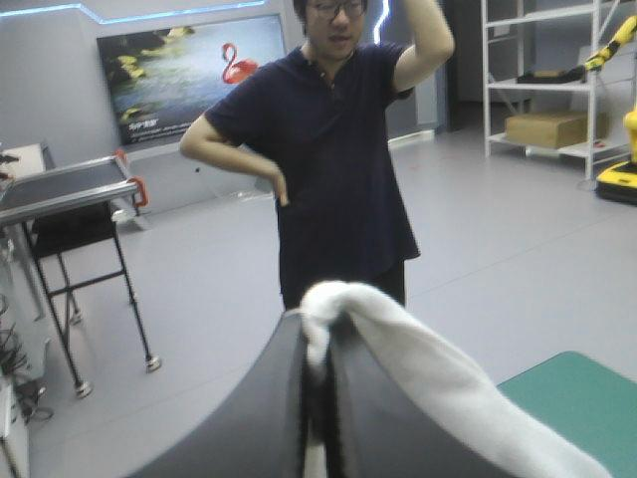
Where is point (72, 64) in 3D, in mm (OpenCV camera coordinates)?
(-2061, -1280, 4229)

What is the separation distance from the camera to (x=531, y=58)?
5.137 m

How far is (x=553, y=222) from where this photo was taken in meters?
3.245

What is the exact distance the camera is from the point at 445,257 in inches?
120.03

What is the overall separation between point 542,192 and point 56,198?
330.0 cm

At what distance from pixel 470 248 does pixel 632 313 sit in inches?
39.46

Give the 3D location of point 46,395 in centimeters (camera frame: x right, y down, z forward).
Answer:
(-135.7, 91.9, 251.8)

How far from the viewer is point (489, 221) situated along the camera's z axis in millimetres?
3439

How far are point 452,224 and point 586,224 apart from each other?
0.826m

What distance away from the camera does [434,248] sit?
10.480 feet

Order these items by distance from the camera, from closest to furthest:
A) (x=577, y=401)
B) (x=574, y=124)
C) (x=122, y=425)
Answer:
1. (x=577, y=401)
2. (x=122, y=425)
3. (x=574, y=124)

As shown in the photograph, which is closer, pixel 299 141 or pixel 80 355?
pixel 299 141

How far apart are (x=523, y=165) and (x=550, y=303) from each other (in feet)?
7.662

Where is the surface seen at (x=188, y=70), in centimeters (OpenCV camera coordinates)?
(-114.8, -131.8, 451.1)

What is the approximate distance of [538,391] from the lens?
1.062m

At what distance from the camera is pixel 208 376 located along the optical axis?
95.10 inches

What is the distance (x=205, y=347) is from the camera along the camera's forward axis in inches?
104.71

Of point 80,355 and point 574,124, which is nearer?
point 80,355

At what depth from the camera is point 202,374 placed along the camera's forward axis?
8.004ft

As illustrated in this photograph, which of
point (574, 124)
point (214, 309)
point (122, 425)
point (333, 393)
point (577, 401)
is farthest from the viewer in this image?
point (574, 124)

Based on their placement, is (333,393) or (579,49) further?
(579,49)

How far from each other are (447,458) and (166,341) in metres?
2.941

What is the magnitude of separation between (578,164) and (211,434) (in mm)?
4759
